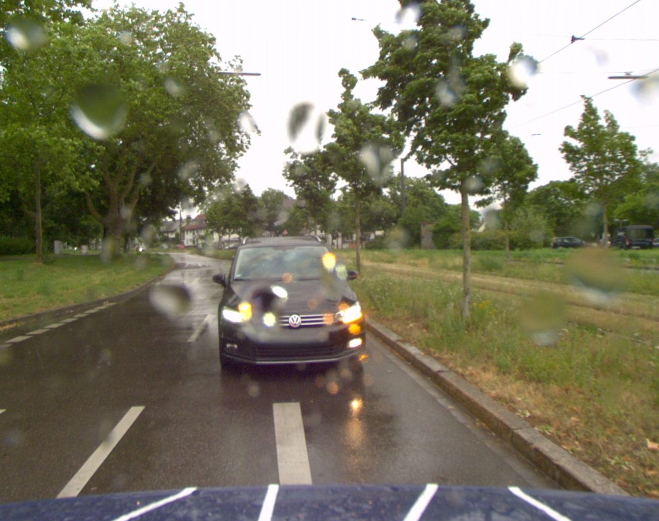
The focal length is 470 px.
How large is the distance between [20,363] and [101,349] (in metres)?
1.20

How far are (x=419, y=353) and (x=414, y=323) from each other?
1.82 m

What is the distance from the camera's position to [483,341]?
6898 millimetres

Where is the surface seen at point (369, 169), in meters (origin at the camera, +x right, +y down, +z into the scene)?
(1.04, -2.68, 14.05)

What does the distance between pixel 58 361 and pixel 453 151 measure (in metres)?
6.57

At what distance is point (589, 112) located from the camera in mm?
18275

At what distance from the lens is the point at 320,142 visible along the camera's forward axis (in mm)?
22021

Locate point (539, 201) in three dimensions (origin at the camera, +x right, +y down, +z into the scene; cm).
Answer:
(2319, -673, 5677)

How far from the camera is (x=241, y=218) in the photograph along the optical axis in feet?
131

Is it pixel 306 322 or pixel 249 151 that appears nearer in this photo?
pixel 306 322

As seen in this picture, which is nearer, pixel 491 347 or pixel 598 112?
pixel 491 347

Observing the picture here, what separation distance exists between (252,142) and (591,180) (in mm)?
17431

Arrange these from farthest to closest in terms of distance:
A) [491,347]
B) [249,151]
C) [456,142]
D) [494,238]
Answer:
1. [494,238]
2. [249,151]
3. [456,142]
4. [491,347]

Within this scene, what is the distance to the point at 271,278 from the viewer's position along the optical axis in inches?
320

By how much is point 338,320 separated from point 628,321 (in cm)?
728

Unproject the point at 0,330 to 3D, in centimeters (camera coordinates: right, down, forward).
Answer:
(-663, 140, 867)

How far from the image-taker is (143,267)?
26052mm

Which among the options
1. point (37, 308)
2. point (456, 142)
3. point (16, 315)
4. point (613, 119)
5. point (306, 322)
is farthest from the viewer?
point (613, 119)

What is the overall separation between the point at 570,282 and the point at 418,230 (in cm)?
4001

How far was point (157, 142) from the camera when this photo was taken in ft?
82.0

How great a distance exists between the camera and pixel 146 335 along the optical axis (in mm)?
8549

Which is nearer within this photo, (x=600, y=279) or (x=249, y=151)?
(x=600, y=279)

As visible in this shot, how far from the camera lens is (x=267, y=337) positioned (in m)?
5.24
